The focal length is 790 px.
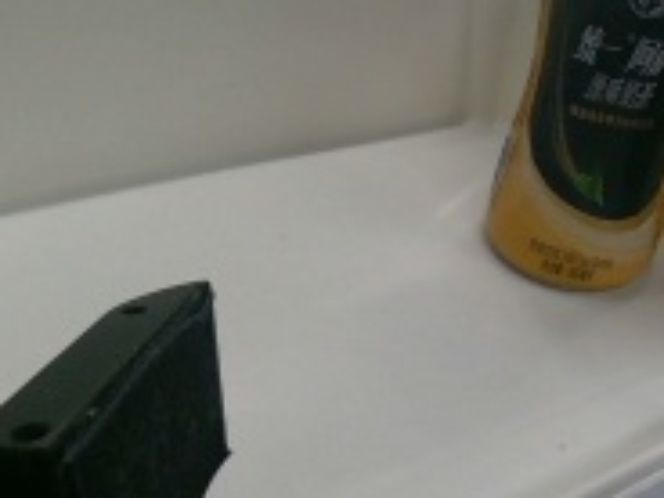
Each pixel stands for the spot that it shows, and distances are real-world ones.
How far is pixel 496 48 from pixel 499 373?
6.36 inches

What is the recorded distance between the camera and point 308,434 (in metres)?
0.200

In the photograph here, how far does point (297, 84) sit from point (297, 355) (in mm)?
121

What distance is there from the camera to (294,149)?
31.3 cm

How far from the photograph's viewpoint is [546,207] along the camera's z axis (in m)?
0.243

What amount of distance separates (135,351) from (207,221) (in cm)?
19.4

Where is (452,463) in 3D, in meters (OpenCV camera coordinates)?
(0.031, 0.054, 0.193)

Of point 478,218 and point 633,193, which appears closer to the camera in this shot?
point 633,193

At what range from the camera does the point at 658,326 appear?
0.236 m

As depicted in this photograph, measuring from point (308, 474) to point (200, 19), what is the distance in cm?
16.3

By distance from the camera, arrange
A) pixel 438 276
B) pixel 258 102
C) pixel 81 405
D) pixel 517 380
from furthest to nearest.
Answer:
pixel 258 102 > pixel 438 276 > pixel 517 380 > pixel 81 405

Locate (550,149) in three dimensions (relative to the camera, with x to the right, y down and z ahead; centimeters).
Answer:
(6.7, -3.0, 23.6)

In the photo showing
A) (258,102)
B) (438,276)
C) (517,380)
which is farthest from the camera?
(258,102)

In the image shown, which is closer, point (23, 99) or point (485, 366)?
point (485, 366)

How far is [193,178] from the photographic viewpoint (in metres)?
0.299

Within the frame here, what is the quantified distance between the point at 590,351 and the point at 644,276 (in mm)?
48

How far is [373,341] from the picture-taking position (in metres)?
0.230

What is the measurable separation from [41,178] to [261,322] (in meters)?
0.097

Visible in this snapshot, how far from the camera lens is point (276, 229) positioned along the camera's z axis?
275 mm

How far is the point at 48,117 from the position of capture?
0.270 meters

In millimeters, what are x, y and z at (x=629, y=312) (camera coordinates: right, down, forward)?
(96, 20, 242)

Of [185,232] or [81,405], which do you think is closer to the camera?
[81,405]

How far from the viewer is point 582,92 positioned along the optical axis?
0.734 ft
